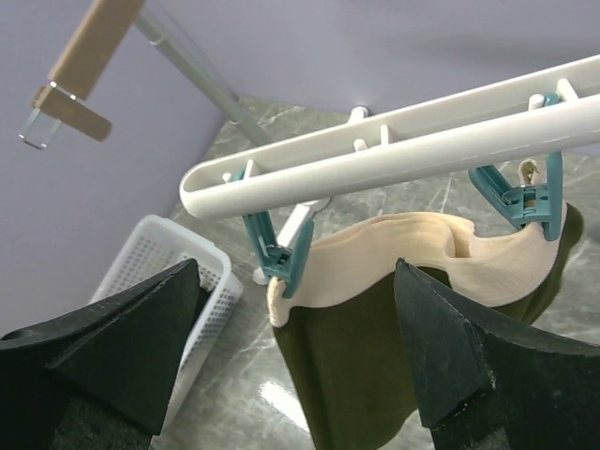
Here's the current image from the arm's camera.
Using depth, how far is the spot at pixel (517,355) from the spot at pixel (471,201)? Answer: 21.6 inches
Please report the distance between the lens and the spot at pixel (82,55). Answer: 11.0 inches
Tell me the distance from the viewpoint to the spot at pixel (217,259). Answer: 23.8 inches
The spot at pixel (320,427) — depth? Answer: 8.3 inches
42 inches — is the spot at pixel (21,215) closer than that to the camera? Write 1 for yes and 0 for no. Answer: 1
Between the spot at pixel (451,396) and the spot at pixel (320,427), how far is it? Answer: 5.8 inches
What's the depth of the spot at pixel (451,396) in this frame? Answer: 3.4 inches
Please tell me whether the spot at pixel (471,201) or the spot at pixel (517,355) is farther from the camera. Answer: the spot at pixel (471,201)
